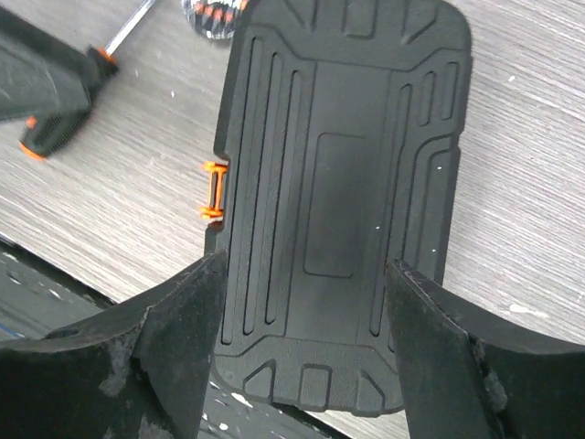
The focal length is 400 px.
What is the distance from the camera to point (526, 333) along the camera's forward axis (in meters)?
0.076

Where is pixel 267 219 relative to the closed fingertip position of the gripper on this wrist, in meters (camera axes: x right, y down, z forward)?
(-0.018, -0.017, 0.075)

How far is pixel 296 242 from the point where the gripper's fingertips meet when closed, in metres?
0.080

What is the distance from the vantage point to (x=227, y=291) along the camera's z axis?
0.753 ft

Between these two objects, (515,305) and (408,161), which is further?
(515,305)

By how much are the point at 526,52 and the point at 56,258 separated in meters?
0.396

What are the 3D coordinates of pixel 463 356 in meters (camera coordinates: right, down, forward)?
(0.032, 0.026, 0.072)

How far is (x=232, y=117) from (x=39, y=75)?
3.53 inches

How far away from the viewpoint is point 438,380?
0.285ft

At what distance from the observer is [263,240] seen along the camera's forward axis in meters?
0.226

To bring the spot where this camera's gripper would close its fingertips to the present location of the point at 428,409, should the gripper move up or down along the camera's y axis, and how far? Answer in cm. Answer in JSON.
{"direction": "down", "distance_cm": 2.9}

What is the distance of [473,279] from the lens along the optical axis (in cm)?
28.0

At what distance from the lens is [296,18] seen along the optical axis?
0.220 meters

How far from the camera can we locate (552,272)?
0.885ft

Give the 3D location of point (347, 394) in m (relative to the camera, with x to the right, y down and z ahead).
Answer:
(0.033, 0.104, 0.232)

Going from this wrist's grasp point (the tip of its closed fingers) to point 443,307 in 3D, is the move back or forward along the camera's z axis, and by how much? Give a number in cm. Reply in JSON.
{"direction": "back", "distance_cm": 5.7}

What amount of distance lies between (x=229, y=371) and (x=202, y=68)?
0.220 m

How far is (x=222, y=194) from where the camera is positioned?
23.2 centimetres

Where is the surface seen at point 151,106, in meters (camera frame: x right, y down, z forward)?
(-0.110, -0.089, 0.315)

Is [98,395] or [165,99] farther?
[165,99]

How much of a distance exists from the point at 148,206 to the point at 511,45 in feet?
0.964

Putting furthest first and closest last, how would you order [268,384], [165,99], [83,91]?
[165,99]
[268,384]
[83,91]

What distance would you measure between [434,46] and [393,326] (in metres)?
0.160

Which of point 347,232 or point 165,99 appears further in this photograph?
point 165,99

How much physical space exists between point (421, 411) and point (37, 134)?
0.322 meters

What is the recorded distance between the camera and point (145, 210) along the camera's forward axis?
32.2 cm

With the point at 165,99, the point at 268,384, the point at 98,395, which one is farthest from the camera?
the point at 165,99
